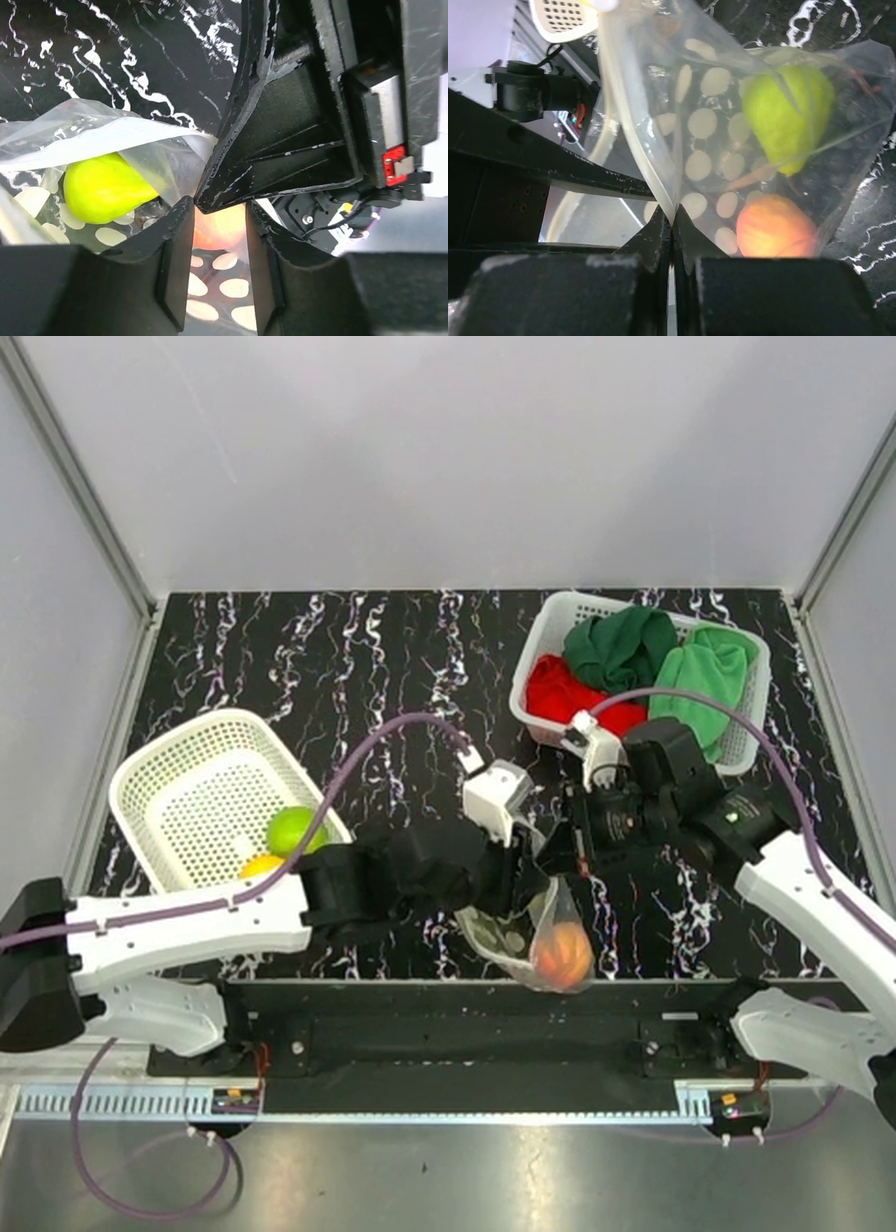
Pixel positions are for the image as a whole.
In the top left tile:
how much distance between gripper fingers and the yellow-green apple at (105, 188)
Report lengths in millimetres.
134 millimetres
